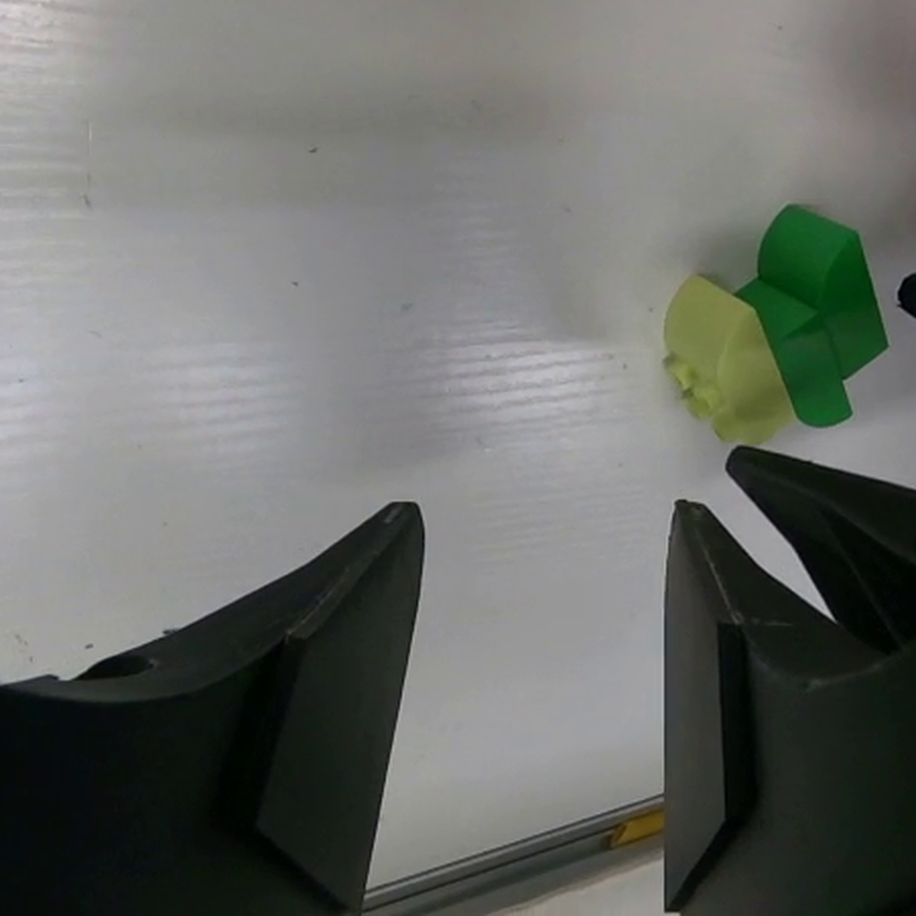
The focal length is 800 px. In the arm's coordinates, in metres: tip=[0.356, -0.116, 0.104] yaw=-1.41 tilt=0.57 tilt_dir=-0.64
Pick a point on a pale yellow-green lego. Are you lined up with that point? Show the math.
Pale yellow-green lego: at (722, 366)
Spot straight below the gripper: (392, 352)
Error right in the image ≈ 0.089 m
Error up in the image ≈ -0.007 m
Image right, in the arm's axes = (cos(yaw), sin(yaw)) = (cos(-1.41), sin(-1.41)) = (0.160, -0.987)
Image up, in the arm's axes = (-sin(yaw), cos(yaw)) = (0.987, 0.160)
Move = error right * image right + error up * image up = 0.089 * (0.160, -0.987) + (-0.007) * (0.987, 0.160) = (0.007, -0.089) m
New position = tip + move = (0.356, -0.116) + (0.007, -0.089) = (0.363, -0.205) m
Length of the move = sqrt(0.007^2 + (-0.089)^2) = 0.089 m
Lined up (within 0.02 m)? 0.089 >= 0.02, so no
